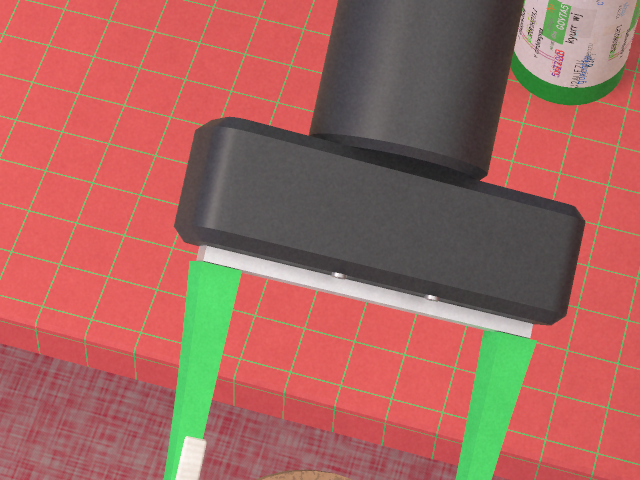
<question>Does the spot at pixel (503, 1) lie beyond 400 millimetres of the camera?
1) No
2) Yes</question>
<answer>2) Yes</answer>
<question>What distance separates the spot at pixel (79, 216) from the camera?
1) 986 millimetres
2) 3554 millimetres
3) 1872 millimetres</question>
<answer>1) 986 millimetres</answer>
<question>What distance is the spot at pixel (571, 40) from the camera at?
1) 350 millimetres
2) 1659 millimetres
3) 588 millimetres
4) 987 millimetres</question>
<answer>4) 987 millimetres</answer>
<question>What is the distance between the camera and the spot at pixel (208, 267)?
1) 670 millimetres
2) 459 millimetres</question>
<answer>1) 670 millimetres</answer>
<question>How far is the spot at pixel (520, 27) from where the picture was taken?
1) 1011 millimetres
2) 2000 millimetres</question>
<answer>1) 1011 millimetres</answer>
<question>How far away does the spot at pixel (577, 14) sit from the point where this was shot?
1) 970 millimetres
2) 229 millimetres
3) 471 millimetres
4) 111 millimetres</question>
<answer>1) 970 millimetres</answer>
